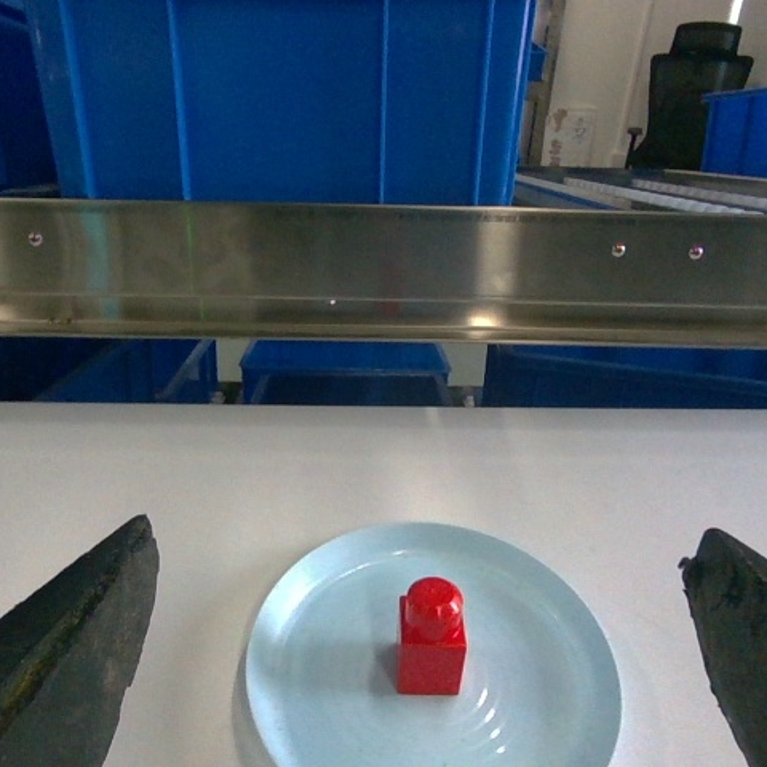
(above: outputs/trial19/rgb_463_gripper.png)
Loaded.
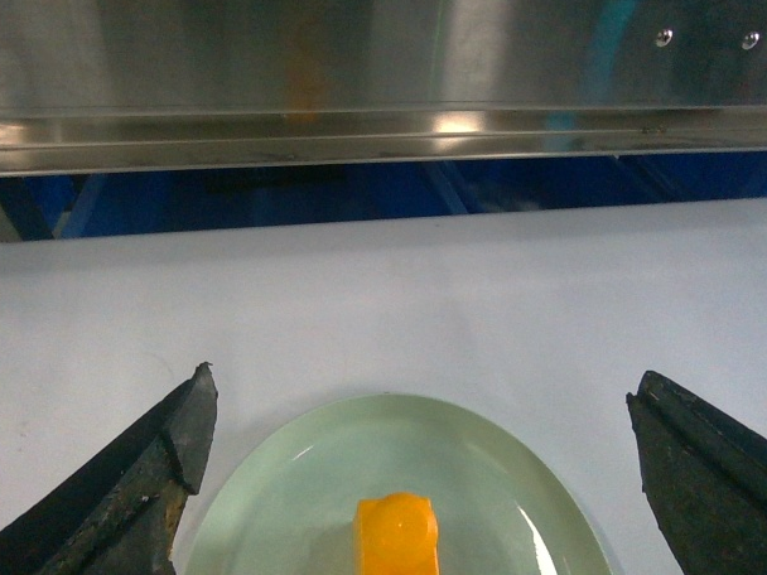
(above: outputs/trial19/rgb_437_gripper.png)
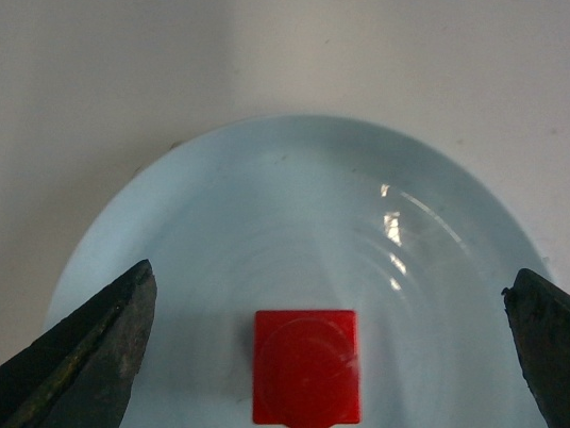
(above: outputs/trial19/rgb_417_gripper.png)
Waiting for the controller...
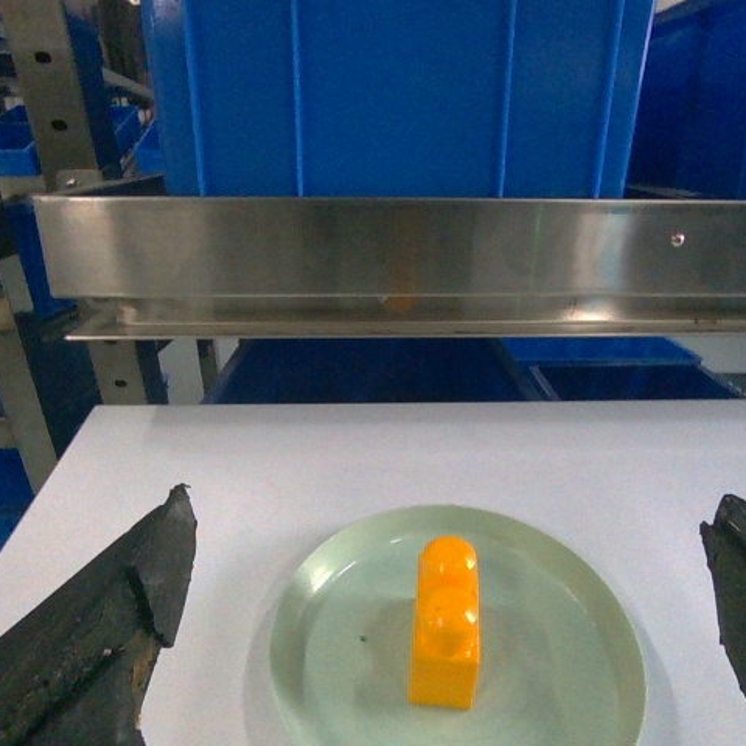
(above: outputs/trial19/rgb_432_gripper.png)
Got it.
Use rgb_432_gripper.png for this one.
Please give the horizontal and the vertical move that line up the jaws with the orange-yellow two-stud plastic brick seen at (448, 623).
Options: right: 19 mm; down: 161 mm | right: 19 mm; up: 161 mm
right: 19 mm; down: 161 mm
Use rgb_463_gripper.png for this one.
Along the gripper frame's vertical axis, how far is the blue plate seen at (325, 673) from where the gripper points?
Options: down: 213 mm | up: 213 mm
down: 213 mm
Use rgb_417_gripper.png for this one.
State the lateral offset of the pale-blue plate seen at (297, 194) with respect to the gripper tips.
Left: 9 mm
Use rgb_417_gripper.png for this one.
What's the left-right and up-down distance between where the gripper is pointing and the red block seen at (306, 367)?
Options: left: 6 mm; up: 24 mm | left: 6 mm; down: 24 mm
left: 6 mm; down: 24 mm
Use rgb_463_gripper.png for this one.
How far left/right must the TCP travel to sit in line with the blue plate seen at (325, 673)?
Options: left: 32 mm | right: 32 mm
left: 32 mm
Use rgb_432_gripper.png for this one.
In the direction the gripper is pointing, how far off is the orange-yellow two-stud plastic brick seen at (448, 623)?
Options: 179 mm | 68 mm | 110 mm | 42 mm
110 mm
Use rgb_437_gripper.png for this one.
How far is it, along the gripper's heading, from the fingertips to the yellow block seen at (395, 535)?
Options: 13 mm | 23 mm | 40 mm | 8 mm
40 mm
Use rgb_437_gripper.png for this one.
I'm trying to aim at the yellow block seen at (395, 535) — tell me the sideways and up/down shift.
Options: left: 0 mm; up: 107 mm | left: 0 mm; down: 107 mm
left: 0 mm; down: 107 mm
